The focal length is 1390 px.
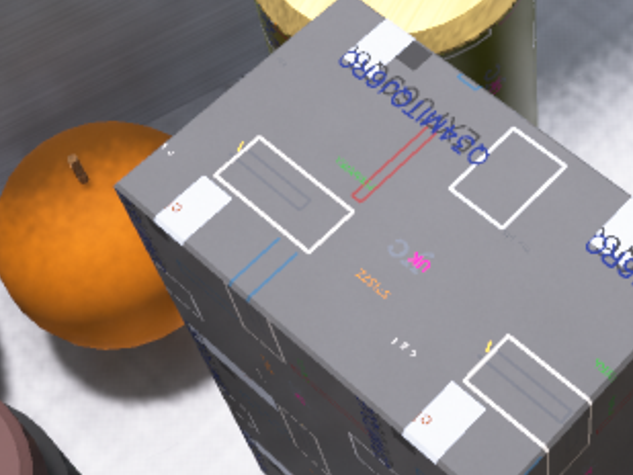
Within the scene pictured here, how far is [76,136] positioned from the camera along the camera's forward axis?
384 millimetres

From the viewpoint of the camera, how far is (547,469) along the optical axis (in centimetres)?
22.9

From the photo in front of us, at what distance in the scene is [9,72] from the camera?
0.404 meters

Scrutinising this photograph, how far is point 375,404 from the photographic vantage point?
229 mm

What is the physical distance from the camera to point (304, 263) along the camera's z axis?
0.244 meters
